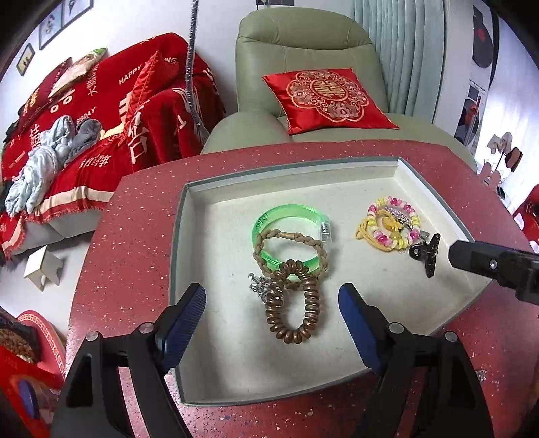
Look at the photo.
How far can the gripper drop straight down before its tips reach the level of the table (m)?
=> 0.041 m.
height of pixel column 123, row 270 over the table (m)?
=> 0.000 m.
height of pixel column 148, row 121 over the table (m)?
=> 0.027 m.
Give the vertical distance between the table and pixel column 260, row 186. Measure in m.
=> 0.016 m.
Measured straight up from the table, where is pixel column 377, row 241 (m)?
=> 0.015 m.
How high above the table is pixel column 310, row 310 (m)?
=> 0.018 m.
